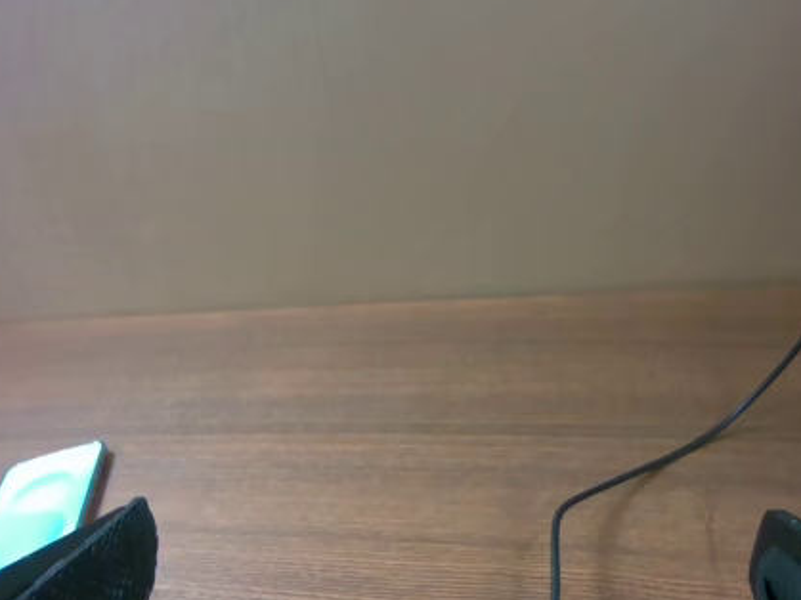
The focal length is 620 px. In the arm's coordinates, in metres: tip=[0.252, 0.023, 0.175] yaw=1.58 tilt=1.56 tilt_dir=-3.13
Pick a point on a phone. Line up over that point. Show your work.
Phone: pixel (37, 507)
Going straight down, the gripper lands: below the picture
Offset right in the picture ≈ -0.298 m
Offset up in the picture ≈ 0.236 m
Picture right, in the arm's axes = (cos(yaw), sin(yaw)) = (cos(1.58), sin(1.58)) = (-0.009, 1.000)
Picture up, in the arm's axes = (-sin(yaw), cos(yaw)) = (-1.000, -0.009)
Move = offset right * picture right + offset up * picture up = -0.298 * (-0.009, 1.000) + 0.236 * (-1.000, -0.009) = (-0.233, -0.300) m
Target = tip + move = (0.252, 0.023) + (-0.233, -0.300) = (0.019, -0.277) m
Distance to move = sqrt((-0.233)^2 + (-0.300)^2) = 0.380 m
Already lined up (within 0.02 m)? 0.380 >= 0.02, so no
